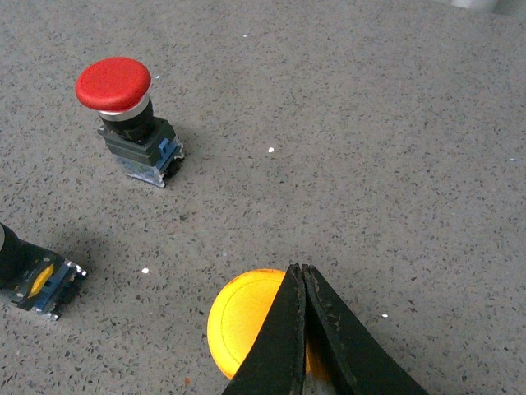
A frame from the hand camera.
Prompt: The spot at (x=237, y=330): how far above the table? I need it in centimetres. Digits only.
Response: 7.7

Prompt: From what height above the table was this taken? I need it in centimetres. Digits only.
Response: 18.7

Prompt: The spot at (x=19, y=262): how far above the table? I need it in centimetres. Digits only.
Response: 4.6

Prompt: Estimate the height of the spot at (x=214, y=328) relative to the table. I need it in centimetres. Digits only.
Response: 7.6

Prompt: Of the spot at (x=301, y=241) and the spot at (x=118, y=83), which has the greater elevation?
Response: spot at (x=118, y=83)

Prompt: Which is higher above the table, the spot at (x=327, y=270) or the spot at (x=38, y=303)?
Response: spot at (x=38, y=303)

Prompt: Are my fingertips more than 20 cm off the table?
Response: no

